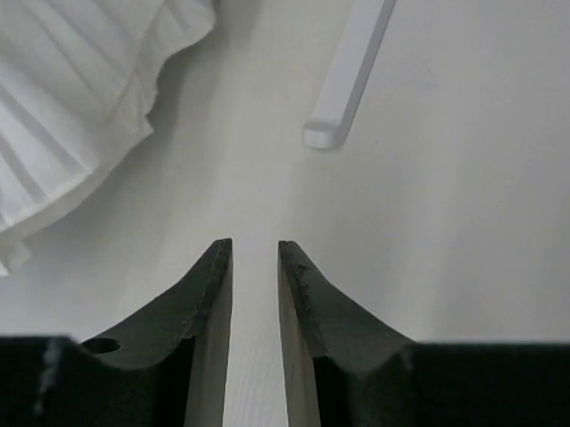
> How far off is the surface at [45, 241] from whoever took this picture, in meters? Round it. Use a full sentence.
In this image, the depth of the surface at [45, 241] is roughly 0.53 m.
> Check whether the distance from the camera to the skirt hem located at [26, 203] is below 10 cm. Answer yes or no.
No
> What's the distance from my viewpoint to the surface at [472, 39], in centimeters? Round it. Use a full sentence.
The camera sees the surface at [472, 39] at a depth of 44 cm.
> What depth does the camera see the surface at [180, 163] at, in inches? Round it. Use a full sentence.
In this image, the depth of the surface at [180, 163] is roughly 20 in.
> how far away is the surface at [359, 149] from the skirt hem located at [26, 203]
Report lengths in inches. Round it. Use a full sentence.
The actual distance between the skirt hem located at [26, 203] and the surface at [359, 149] is close to 11 in.
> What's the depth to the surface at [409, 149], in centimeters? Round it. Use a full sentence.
The distance from the camera to the surface at [409, 149] is 43 cm.
